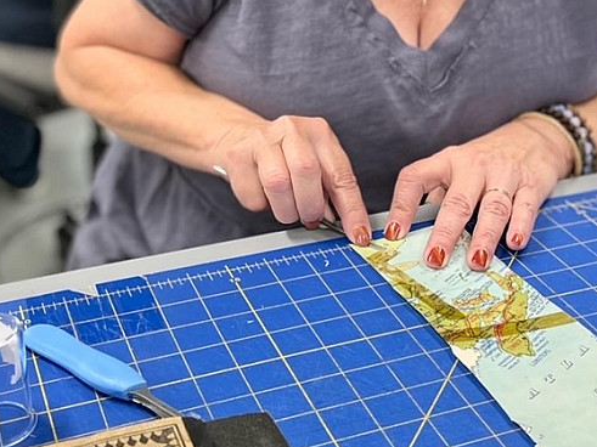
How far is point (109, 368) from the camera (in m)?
0.772
